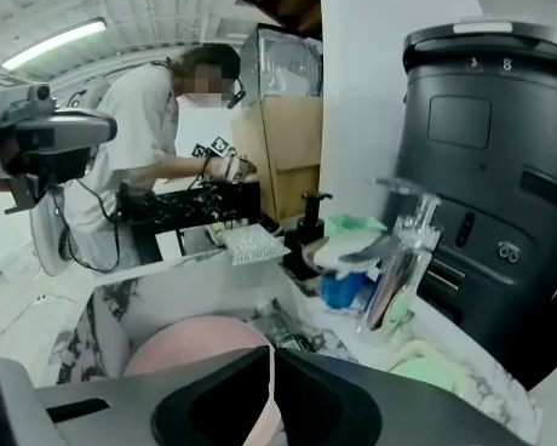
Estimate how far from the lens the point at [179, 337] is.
~10.3in.
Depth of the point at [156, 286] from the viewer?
~9.7in.
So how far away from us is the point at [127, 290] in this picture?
~8.9in.
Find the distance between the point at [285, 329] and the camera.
~12.7in.
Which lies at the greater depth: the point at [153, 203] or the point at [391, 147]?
The point at [391, 147].
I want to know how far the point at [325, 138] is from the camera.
~25.9in.
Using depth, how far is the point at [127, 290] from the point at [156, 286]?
~2.0in.
